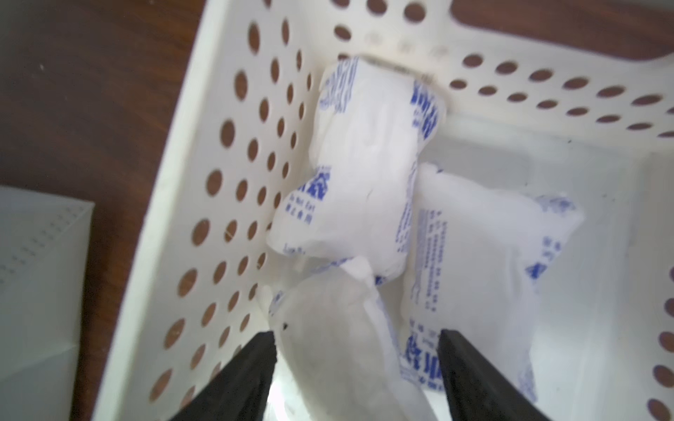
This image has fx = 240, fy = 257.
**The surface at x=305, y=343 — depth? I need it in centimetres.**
I'd estimate 9.2 cm.

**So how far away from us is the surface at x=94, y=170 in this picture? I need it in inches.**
6.0 in, roughly.

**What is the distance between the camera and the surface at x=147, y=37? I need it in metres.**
Depth: 0.158 m.

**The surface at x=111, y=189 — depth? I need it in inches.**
Roughly 5.9 in from the viewpoint.

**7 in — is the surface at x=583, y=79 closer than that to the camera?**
yes

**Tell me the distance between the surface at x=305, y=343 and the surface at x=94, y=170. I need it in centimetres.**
Approximately 17.5 cm.

